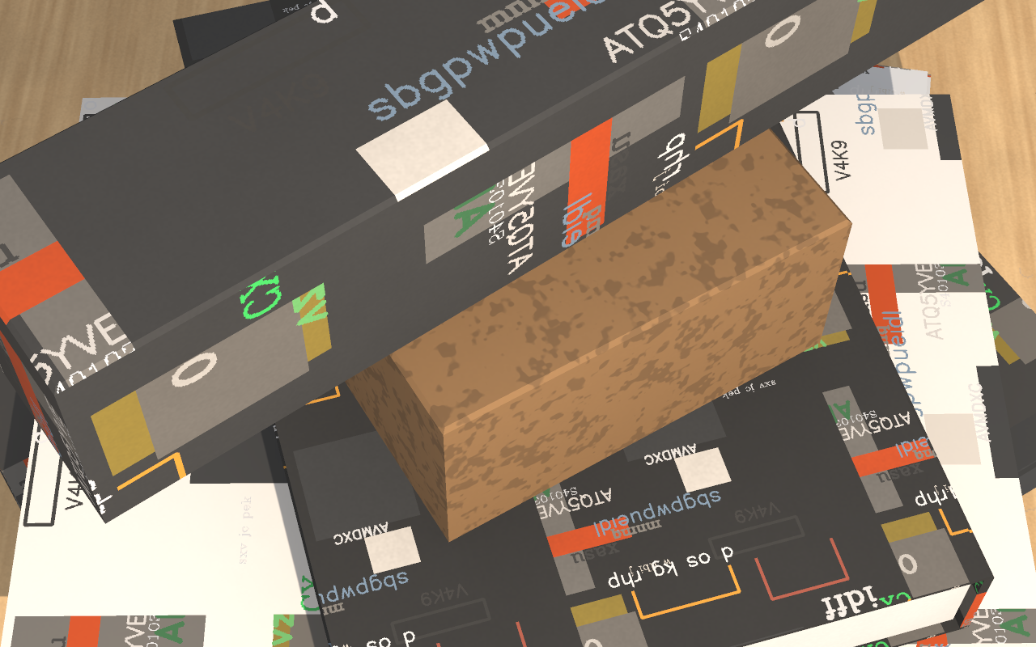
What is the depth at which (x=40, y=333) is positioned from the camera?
262 millimetres

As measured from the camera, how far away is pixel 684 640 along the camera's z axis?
1.071 ft

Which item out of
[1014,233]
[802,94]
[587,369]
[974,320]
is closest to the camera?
[587,369]

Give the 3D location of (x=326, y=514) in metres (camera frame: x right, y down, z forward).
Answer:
(-0.035, 0.035, 0.339)

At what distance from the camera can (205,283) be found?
267 millimetres

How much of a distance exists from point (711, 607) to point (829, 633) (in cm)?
2.6

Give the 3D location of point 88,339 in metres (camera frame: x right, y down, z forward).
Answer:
(-0.061, 0.002, 0.262)

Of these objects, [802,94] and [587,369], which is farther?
[802,94]

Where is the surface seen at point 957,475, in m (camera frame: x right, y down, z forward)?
(0.088, 0.031, 0.371)

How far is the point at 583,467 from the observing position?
34.3 centimetres

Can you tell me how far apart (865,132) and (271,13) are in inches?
5.34

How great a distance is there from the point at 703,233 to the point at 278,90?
0.267 ft

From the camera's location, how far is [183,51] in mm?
399

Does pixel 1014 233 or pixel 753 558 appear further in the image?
pixel 1014 233

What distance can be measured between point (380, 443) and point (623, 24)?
98 mm

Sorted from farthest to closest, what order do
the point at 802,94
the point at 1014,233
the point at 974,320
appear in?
the point at 1014,233, the point at 974,320, the point at 802,94

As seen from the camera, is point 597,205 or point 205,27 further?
point 205,27

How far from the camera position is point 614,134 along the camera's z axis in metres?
0.302

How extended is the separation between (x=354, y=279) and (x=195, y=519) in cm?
9.9

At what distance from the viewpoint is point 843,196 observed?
409mm

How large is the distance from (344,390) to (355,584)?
0.134 feet

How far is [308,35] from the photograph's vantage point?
29.3 centimetres

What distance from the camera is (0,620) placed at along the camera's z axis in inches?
16.15
